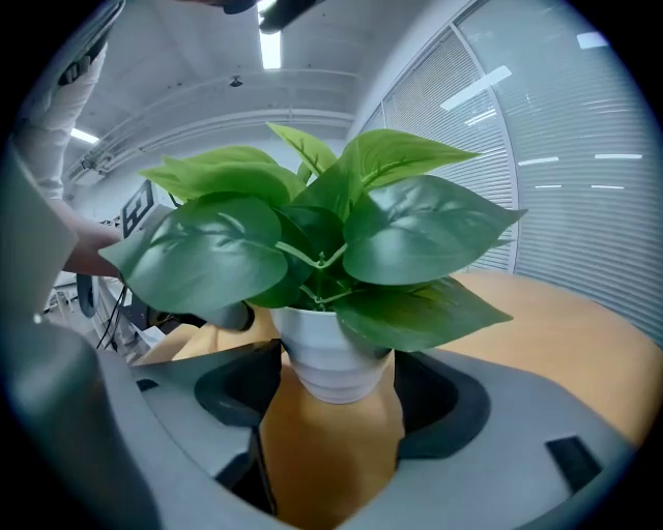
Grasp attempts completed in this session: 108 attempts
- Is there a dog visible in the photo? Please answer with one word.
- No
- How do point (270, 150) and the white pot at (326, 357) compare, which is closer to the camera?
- The white pot at (326, 357).
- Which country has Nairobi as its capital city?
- Nairobi is the capital city of Kenya.
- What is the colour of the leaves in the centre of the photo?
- The leaves are green.
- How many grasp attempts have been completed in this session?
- 108 attempts
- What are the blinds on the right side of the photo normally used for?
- Blocking light and providing privacy
